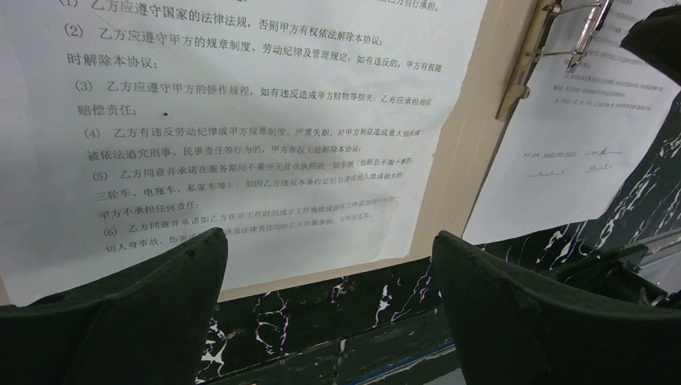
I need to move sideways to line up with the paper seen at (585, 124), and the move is 199 mm right.
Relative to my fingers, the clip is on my right.
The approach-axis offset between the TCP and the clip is 109 mm.
